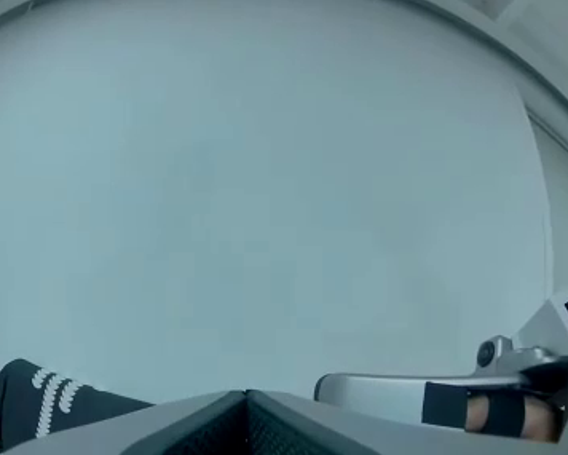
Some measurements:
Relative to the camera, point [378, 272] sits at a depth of 77.4 cm.
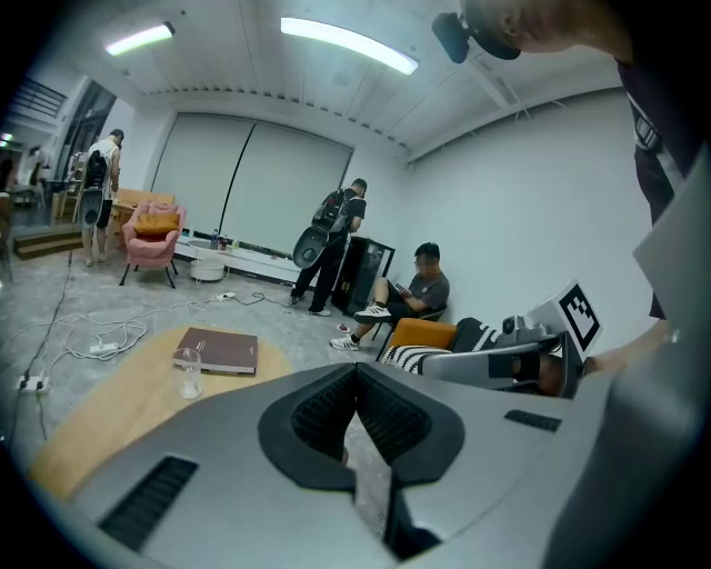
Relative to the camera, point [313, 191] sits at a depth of 270.7 cm.
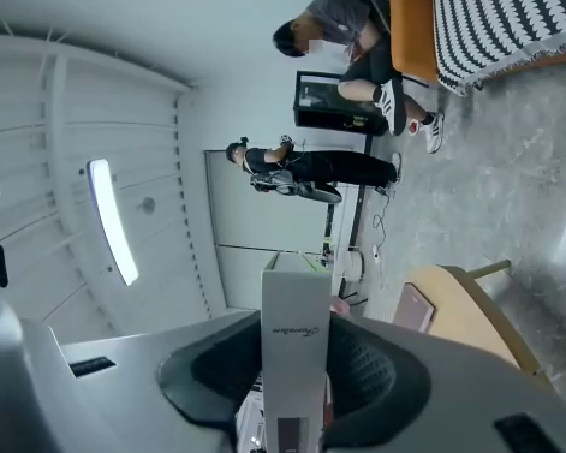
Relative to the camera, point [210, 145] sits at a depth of 273.8 cm.
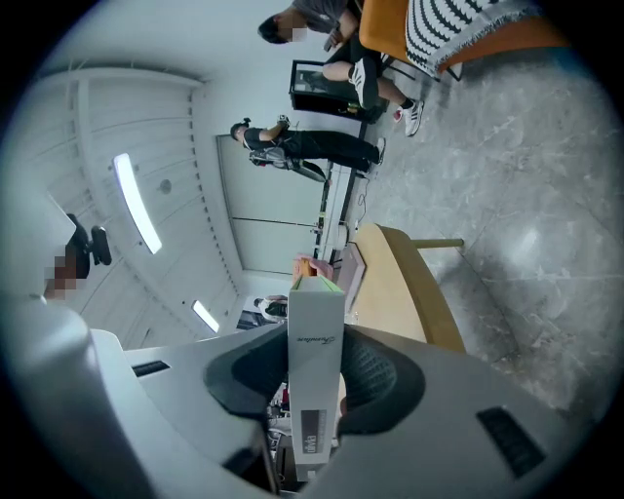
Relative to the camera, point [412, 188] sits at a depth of 86.7 cm.
